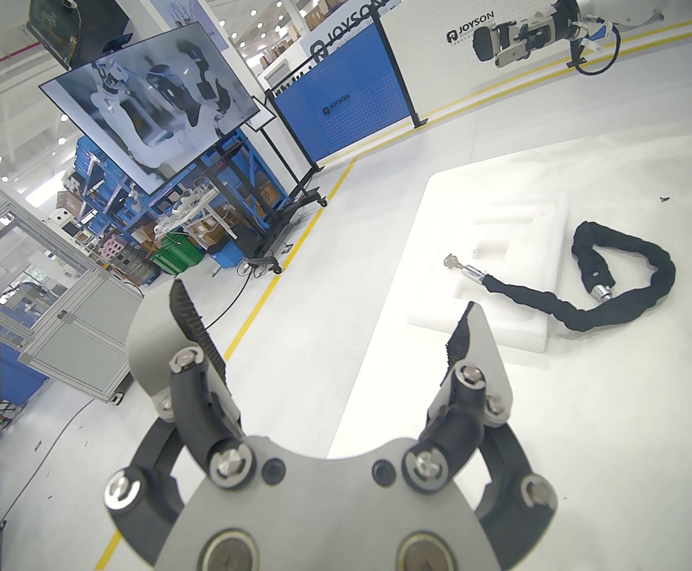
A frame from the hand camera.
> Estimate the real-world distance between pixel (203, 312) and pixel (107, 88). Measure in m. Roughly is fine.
1.9 metres
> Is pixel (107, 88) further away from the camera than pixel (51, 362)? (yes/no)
No
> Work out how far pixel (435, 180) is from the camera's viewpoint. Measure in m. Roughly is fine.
0.7 metres
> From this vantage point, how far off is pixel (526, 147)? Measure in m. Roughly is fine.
1.6 metres
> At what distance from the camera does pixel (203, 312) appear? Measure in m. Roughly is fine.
2.6 metres
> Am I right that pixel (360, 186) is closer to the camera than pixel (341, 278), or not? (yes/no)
No
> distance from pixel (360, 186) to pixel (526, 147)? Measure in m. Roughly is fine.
1.4 metres
